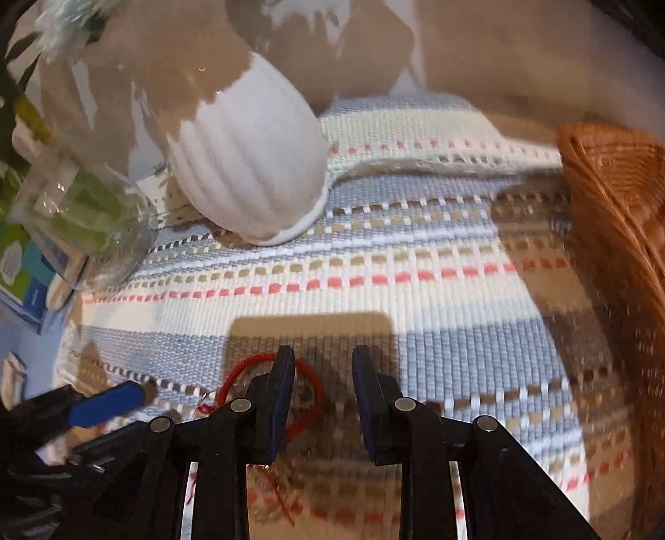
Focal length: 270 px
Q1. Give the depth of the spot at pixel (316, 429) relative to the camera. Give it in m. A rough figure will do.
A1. 0.11 m.

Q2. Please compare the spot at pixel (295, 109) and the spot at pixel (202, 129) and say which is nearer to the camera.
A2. Should be the spot at pixel (202, 129).

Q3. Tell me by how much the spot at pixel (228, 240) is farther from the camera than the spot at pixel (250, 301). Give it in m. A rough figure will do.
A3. That's about 0.04 m.

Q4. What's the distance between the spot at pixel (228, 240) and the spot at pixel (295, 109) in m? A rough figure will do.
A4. Roughly 0.11 m in a straight line.

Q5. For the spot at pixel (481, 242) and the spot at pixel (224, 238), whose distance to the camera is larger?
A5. I think the spot at pixel (224, 238).

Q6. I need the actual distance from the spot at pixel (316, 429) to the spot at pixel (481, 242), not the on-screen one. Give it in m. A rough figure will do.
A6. Around 0.14 m.

